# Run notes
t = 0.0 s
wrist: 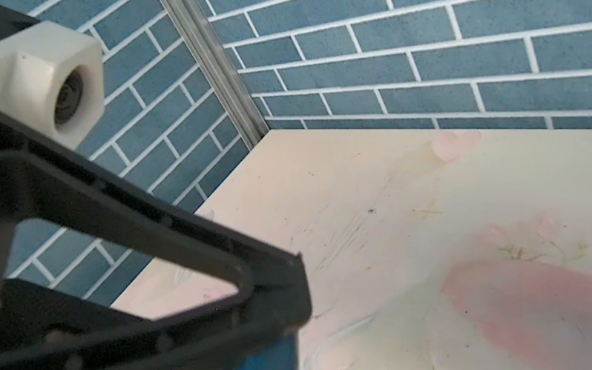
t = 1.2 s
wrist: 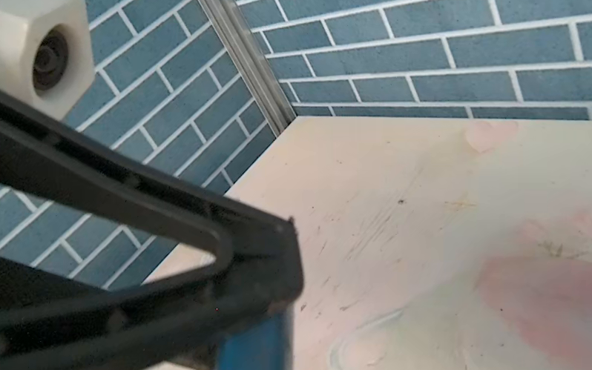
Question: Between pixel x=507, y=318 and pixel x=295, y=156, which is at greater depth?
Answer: Pixel x=295, y=156.

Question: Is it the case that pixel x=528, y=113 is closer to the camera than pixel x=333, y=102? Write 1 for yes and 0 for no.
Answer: 1

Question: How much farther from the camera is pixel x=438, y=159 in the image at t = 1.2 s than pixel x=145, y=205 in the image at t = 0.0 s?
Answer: 407 millimeters.

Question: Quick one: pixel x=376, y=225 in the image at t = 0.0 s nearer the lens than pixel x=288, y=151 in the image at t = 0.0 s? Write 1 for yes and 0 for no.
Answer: 1

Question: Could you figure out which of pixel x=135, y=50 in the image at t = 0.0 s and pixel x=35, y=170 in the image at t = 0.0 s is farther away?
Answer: Pixel x=135, y=50 in the image at t = 0.0 s.

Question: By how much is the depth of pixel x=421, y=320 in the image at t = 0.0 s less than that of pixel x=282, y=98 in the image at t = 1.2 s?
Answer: 376 millimeters.

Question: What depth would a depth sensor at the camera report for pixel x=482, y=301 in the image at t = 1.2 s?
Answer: 367 millimeters.

